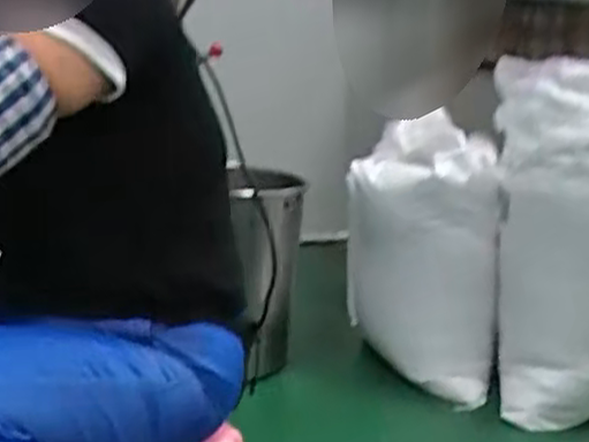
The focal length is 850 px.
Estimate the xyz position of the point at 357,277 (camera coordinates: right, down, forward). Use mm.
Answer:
(122, 110, 1638)

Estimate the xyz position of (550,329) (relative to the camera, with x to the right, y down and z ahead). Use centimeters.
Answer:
(46.2, 19.7, 152.5)

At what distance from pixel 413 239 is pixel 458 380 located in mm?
288

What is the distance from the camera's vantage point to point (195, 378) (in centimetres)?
88.9

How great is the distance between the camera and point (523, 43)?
80.00 inches

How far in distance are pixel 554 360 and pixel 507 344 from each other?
0.093 m

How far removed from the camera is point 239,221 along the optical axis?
1.405 m

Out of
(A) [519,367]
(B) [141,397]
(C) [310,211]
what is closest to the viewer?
(B) [141,397]

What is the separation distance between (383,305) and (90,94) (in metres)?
0.993

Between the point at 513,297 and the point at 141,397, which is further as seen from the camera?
the point at 513,297

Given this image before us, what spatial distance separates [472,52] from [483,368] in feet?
2.267

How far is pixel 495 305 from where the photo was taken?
161.2 cm

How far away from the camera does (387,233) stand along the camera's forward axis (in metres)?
1.606

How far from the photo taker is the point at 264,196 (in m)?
1.488

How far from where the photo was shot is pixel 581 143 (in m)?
1.407

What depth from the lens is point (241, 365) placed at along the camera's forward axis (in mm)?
1017

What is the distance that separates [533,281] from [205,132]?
0.834m

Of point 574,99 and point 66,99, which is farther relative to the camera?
point 574,99

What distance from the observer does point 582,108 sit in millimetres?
1441

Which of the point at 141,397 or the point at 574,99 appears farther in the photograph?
the point at 574,99

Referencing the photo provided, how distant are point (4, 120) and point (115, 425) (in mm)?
323

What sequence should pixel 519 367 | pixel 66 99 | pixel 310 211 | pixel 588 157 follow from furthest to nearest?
pixel 310 211
pixel 519 367
pixel 588 157
pixel 66 99

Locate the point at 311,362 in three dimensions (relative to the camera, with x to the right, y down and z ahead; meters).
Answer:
(0.036, 0.294, 1.768)
